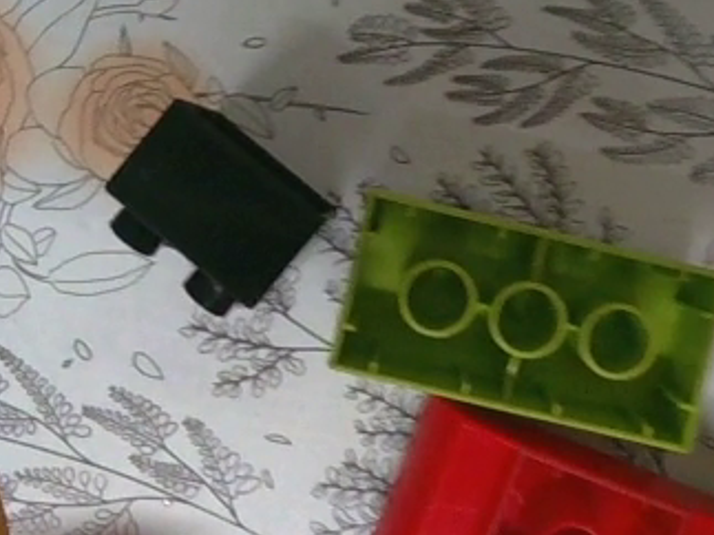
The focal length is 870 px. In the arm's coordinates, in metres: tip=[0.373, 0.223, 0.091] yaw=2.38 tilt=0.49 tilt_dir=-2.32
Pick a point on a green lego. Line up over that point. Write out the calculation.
Green lego: pixel (483, 310)
Where the gripper would land: (413, 398)
Error right in the picture ≈ 0.013 m
Error up in the picture ≈ 0.014 m
Picture right, in the arm's axes = (cos(yaw), sin(yaw)) = (cos(2.38), sin(2.38)) = (-0.724, 0.690)
Picture up, in the arm's axes = (-sin(yaw), cos(yaw)) = (-0.690, -0.724)
Move = error right * picture right + error up * picture up = 0.013 * (-0.724, 0.690) + 0.014 * (-0.690, -0.724) = (-0.019, -0.001) m
Target = tip + move = (0.373, 0.223) + (-0.019, -0.001) = (0.354, 0.222) m
Length of the move = sqrt((-0.019)^2 + (-0.001)^2) = 0.019 m
Lined up to begin with (within 0.02 m)? 0.019 < 0.02, so yes
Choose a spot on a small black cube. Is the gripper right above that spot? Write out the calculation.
Small black cube: pixel (200, 189)
Where the gripper would land: (413, 398)
Error right in the picture ≈ -0.033 m
Error up in the picture ≈ 0.036 m
Picture right, in the arm's axes = (cos(yaw), sin(yaw)) = (cos(2.38), sin(2.38)) = (-0.724, 0.690)
Picture up, in the arm's axes = (-sin(yaw), cos(yaw)) = (-0.690, -0.724)
Move = error right * picture right + error up * picture up = -0.033 * (-0.724, 0.690) + 0.036 * (-0.690, -0.724) = (-0.001, -0.049) m
Target = tip + move = (0.373, 0.223) + (-0.001, -0.049) = (0.372, 0.174) m
Length of the move = sqrt((-0.001)^2 + (-0.049)^2) = 0.049 m
Lined up (within 0.02 m)? 0.049 >= 0.02, so no
